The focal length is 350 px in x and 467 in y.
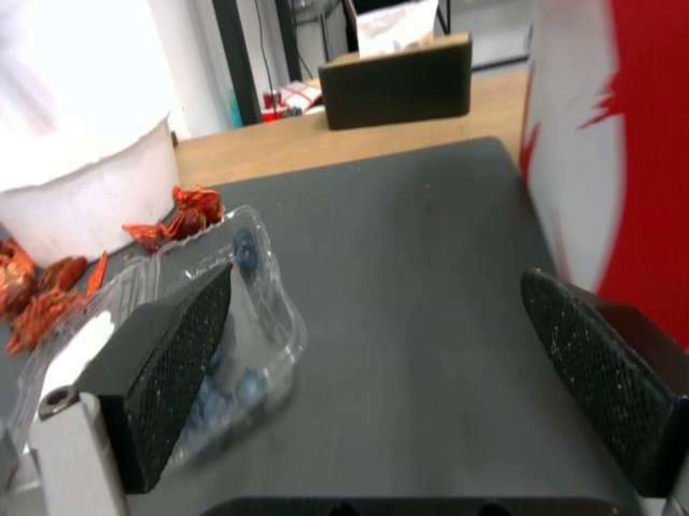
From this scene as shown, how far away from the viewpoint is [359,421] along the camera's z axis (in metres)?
0.207

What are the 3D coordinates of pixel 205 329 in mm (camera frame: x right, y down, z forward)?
(-40, 14, 99)

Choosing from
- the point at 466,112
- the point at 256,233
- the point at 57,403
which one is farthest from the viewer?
the point at 466,112

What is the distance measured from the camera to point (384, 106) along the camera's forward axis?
0.534 m

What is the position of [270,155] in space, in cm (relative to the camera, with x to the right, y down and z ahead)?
(-11.8, -12.9, 55.5)

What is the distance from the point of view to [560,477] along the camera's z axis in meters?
0.163

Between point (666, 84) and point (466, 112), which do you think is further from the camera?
point (466, 112)

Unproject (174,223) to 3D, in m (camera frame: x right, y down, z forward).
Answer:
(-0.188, -0.033, 0.383)

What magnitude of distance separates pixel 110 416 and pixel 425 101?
1.705 feet

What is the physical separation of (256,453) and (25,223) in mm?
351

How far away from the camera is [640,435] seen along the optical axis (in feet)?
0.238

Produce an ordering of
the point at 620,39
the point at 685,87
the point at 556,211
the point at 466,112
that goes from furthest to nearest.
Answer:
the point at 466,112 → the point at 556,211 → the point at 620,39 → the point at 685,87

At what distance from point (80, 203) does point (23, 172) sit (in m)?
0.057

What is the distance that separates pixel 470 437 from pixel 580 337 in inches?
4.40

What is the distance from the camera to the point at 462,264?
284mm

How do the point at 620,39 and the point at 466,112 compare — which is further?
the point at 466,112

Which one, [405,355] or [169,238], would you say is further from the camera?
[169,238]

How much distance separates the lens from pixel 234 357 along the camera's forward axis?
0.260m

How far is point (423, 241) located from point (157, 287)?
254 millimetres

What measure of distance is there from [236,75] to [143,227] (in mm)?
489

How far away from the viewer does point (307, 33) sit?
5.085 feet

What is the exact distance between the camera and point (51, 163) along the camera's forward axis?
0.362 metres

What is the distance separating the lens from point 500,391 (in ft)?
0.656
